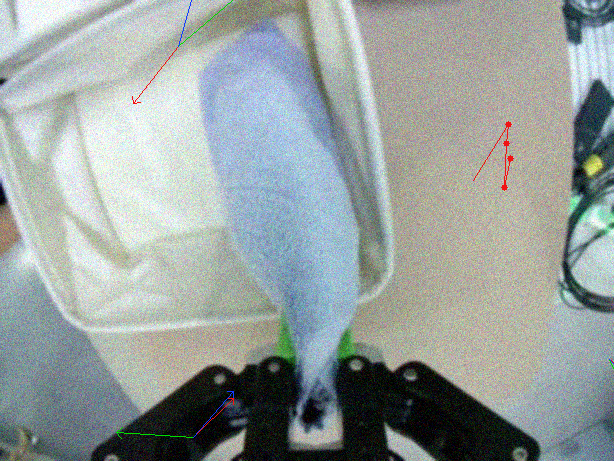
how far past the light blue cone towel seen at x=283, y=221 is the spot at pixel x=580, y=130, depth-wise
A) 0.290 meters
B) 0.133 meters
A
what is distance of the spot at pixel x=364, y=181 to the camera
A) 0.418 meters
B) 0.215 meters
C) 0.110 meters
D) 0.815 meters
B
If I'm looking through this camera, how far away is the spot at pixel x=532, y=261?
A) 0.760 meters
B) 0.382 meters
B
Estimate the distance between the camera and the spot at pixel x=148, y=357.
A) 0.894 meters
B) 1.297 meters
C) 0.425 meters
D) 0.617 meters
C
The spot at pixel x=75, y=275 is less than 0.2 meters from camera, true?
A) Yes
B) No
B
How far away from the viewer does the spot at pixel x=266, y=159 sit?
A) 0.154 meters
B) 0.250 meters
A
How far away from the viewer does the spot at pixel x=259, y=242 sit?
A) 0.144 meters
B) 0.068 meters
A
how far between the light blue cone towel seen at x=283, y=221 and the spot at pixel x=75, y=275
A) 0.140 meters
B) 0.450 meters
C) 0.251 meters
C
